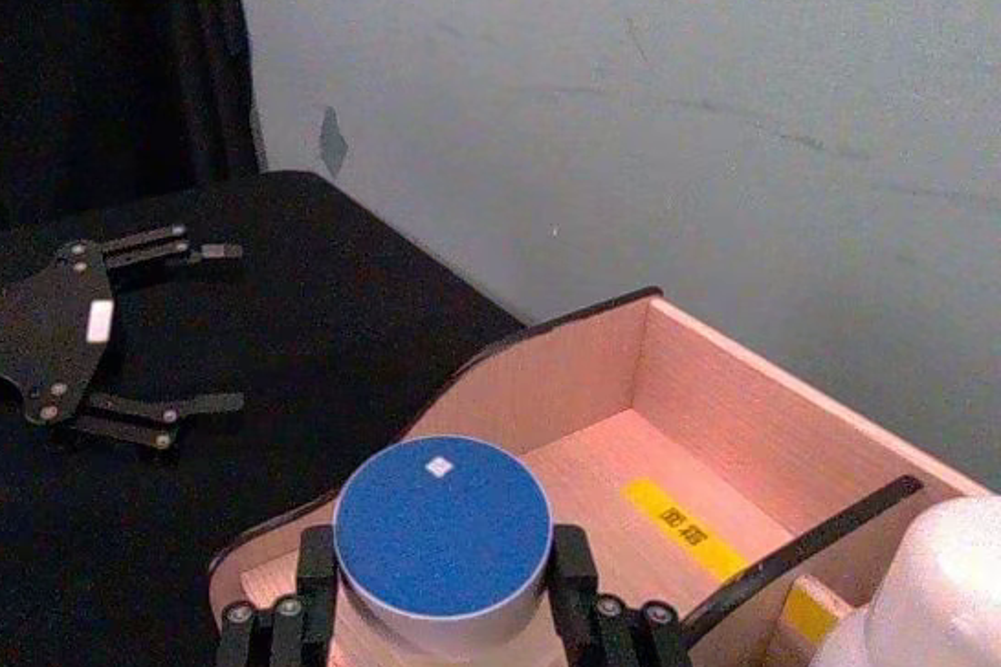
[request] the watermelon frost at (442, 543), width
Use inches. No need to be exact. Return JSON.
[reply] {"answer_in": 2}
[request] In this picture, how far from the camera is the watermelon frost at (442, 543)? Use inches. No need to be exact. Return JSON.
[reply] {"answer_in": 6}
